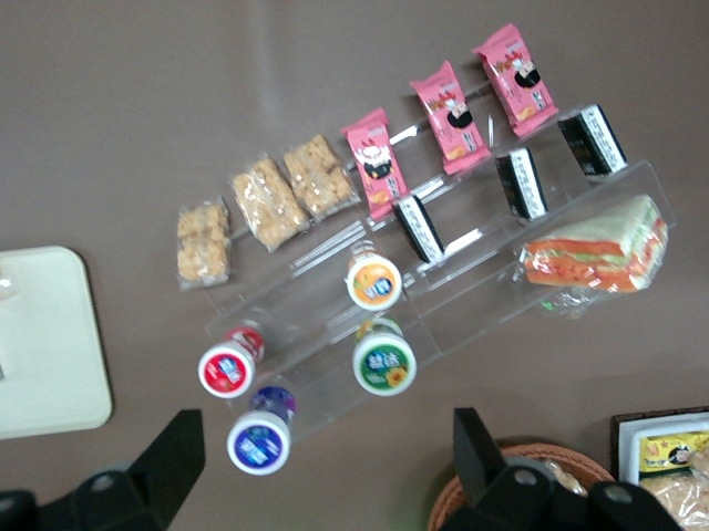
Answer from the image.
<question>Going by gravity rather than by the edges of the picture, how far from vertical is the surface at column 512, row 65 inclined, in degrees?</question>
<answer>81°</answer>
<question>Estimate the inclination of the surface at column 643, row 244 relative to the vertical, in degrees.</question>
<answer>49°</answer>
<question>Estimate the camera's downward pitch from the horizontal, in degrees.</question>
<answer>82°</answer>
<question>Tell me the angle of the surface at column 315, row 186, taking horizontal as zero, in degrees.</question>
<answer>30°</answer>
